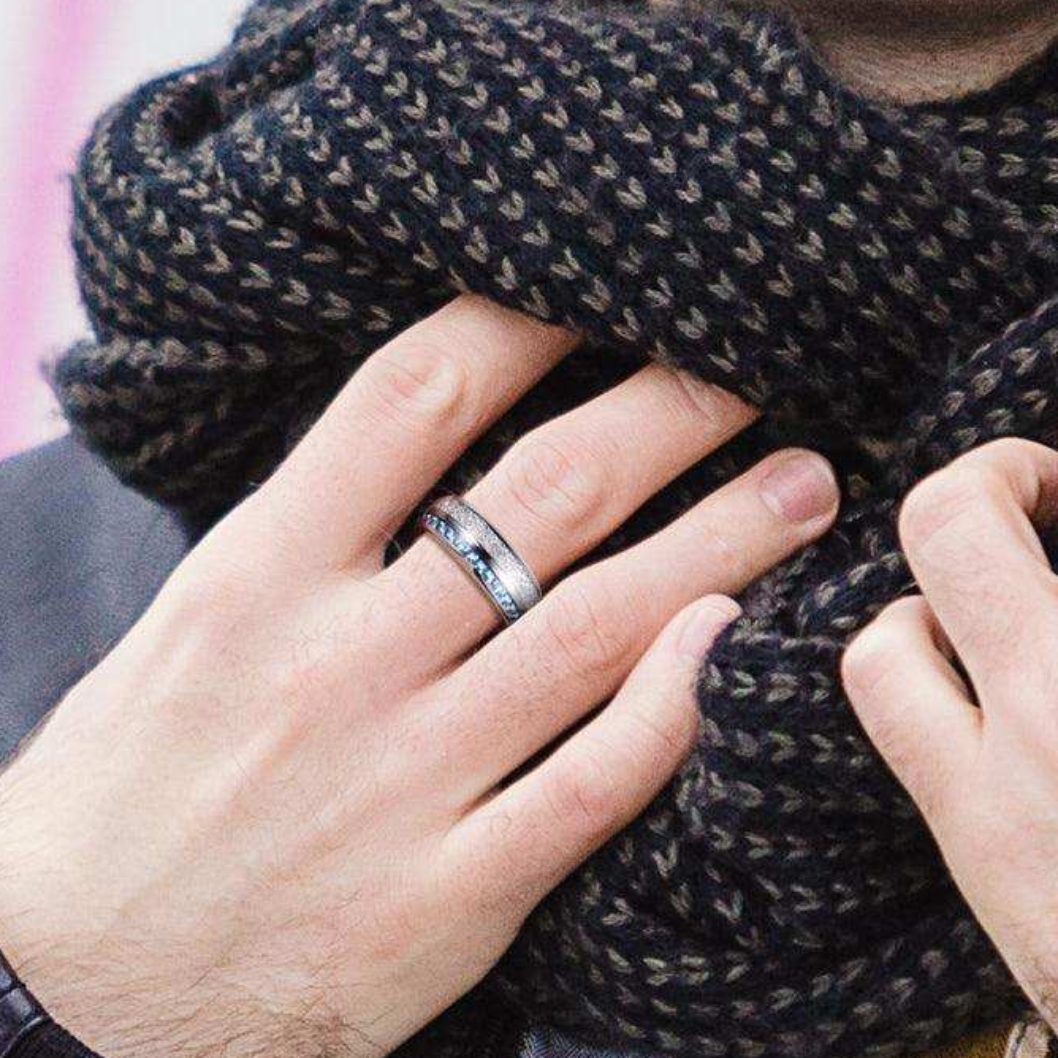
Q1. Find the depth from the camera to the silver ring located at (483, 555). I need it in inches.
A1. 18.6 in

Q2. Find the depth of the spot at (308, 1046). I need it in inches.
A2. 18.0 in

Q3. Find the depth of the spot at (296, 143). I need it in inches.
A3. 18.6 in

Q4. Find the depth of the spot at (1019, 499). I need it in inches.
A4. 17.0 in

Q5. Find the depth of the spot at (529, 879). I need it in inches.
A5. 17.9 in

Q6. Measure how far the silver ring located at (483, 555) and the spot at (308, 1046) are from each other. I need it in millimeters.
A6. 79 mm

